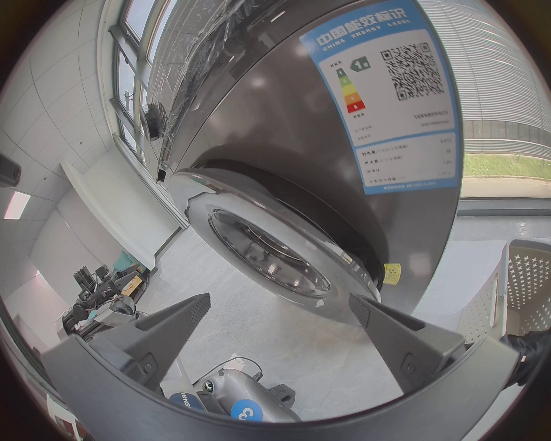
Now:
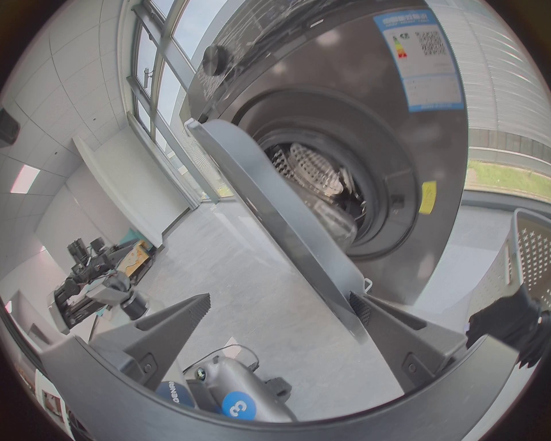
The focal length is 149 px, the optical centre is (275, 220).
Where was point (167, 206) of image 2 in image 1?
[158, 226]
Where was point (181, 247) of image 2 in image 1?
[174, 269]
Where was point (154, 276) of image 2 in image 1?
[150, 300]
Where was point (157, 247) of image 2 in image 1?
[151, 270]
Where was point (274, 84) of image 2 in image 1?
[206, 154]
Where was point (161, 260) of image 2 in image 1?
[155, 283]
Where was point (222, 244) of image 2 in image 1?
[212, 267]
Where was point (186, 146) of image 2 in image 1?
hidden
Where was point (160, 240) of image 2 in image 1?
[153, 262]
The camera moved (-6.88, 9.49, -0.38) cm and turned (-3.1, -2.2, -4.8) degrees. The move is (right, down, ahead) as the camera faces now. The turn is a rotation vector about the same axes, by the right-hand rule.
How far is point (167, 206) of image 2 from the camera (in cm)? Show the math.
In image 1: (158, 226)
Lens distortion: too large to triangulate
Depth ~ 300.9 cm
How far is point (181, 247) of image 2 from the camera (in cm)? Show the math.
In image 1: (174, 269)
Lens distortion: too large to triangulate
Depth ~ 194.3 cm
